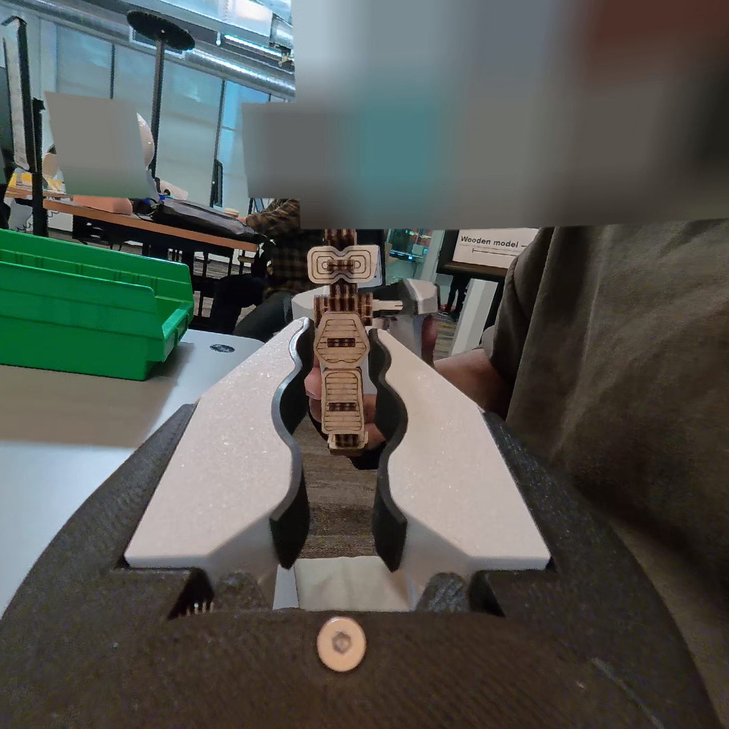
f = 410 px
Question: Estimate, in the real 3D scene, the distance from the surface at (277, 240) to the surface at (363, 333).
A. 3.687 m B. 1.915 m
Answer: B

Question: Camera distance of the surface at (653, 383)?
A. 0.710 m B. 0.204 m C. 0.468 m D. 0.309 m
Answer: B

Question: how far is the surface at (653, 383) from the surface at (178, 218) in real life
A. 1.679 m B. 3.325 m C. 13.041 m D. 6.585 m
Answer: A

Question: How much is the distance from the surface at (717, 293) to the surface at (259, 425)?
A. 0.135 m B. 0.332 m C. 0.212 m D. 0.086 m
Answer: C

